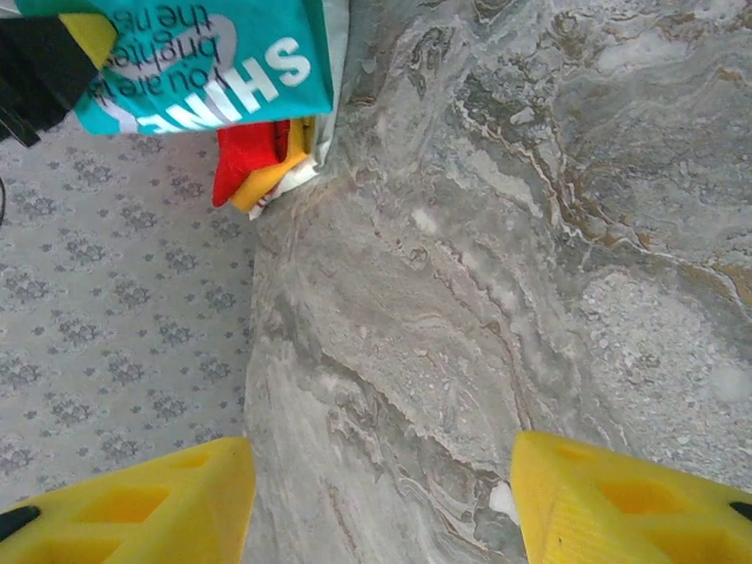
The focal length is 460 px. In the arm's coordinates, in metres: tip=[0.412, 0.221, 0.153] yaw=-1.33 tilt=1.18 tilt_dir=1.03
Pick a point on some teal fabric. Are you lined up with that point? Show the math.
Teal fabric: pixel (196, 65)
Where the gripper would land if lowered straight down: (715, 429)
Gap right in the image ~ -0.211 m
Gap up in the image ~ 0.244 m
Image right, in the arm's axes = (cos(yaw), sin(yaw)) = (cos(-1.33), sin(-1.33)) = (0.238, -0.971)
Image up, in the arm's axes = (-sin(yaw), cos(yaw)) = (0.971, 0.238)
Move = gap right * image right + gap up * image up = -0.211 * (0.238, -0.971) + 0.244 * (0.971, 0.238) = (0.187, 0.263) m
Target = tip + move = (0.412, 0.221) + (0.187, 0.263) = (0.599, 0.484) m
Length of the move = sqrt(0.187**2 + 0.263**2) = 0.323 m
Lined up (within 0.02 m)? 0.323 >= 0.02, so no
